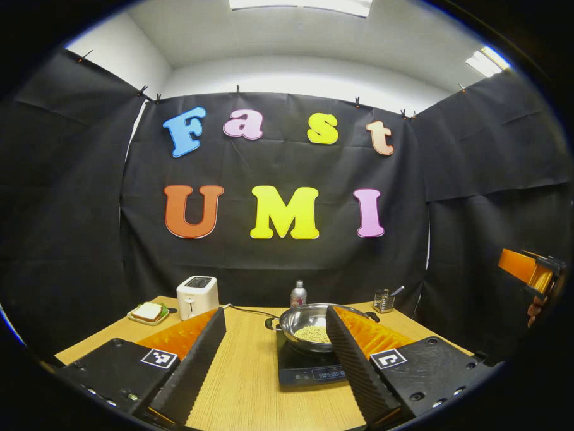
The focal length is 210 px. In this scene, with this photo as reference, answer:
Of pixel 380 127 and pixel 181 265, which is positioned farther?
pixel 380 127

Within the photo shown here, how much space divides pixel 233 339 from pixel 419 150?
1595mm

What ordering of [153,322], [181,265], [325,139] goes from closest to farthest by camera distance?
[153,322], [181,265], [325,139]

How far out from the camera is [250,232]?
0.970 meters

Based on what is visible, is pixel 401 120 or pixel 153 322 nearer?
pixel 153 322

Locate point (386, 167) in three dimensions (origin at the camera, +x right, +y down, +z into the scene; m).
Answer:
(0.614, -0.338, 1.107)

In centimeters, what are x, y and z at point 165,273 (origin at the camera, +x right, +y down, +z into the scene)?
(-61.2, 33.0, 84.8)

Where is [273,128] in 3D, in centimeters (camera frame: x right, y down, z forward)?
(-7.7, -57.5, 107.6)

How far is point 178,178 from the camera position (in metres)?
0.937

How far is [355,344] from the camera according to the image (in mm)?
81

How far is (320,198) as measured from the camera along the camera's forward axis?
1057mm

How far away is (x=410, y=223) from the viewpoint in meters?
1.049

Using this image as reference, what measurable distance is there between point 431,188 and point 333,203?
677 millimetres

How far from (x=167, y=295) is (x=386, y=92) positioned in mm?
2351

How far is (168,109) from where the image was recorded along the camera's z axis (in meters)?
0.985

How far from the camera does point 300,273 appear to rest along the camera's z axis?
0.971m

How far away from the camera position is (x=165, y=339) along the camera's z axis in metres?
0.076

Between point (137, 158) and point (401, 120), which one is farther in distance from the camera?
point (401, 120)

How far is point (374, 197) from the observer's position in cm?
106.6

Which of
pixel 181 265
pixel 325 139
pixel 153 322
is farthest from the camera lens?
pixel 325 139

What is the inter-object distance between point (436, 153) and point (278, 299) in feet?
4.457

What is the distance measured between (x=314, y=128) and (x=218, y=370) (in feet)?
4.391

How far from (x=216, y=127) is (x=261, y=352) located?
121.8 centimetres
